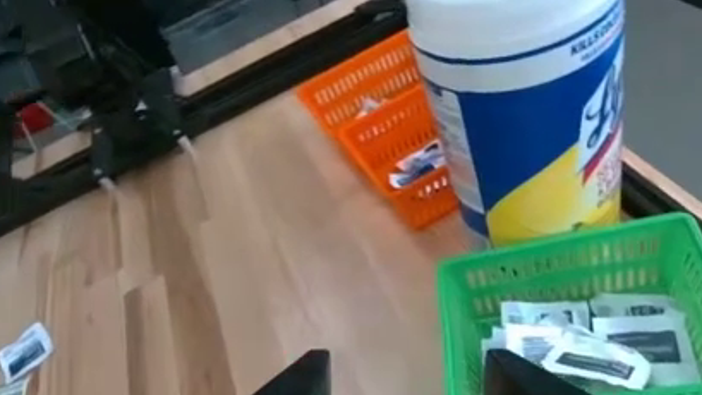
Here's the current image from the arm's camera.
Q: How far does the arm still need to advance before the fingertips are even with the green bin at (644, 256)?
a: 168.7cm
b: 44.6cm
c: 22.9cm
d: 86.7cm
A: c
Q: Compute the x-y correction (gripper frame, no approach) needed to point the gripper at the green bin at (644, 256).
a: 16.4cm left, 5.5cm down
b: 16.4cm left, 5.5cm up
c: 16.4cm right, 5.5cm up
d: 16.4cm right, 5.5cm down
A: d
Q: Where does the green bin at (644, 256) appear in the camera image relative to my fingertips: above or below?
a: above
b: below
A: a
